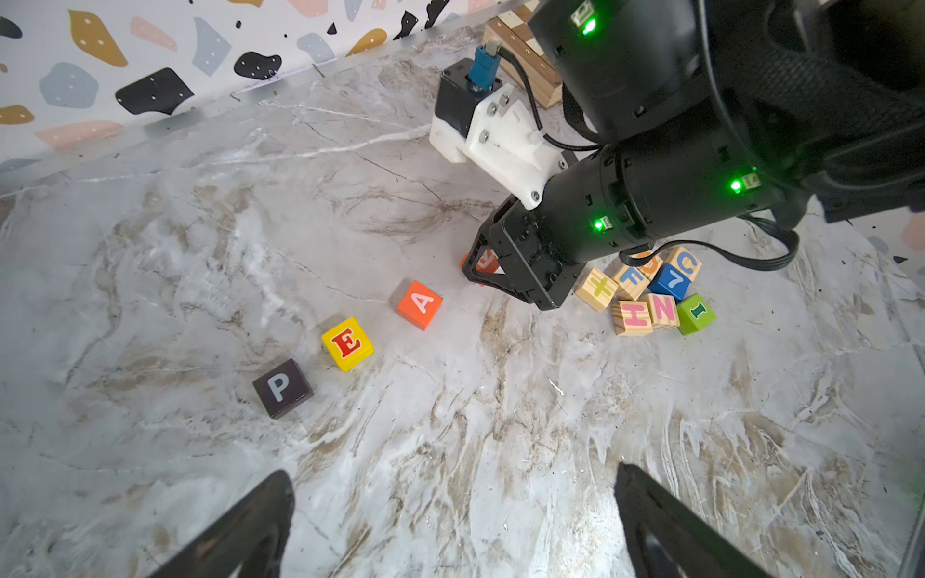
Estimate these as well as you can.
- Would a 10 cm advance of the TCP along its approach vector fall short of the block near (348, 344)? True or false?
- true
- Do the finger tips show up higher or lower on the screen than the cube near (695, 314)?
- The finger tips are lower in the image.
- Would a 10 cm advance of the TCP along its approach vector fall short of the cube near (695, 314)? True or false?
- true
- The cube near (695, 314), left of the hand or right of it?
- Should be right.
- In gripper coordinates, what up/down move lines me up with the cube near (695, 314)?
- The up/down offset of the cube near (695, 314) from the tool axis, in the gripper's own frame, is 0.068 m down.
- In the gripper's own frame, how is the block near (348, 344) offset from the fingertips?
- Move the gripper 0.083 m to the left, 0.052 m down and 0.146 m forward.
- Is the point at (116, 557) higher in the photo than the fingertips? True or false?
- False.
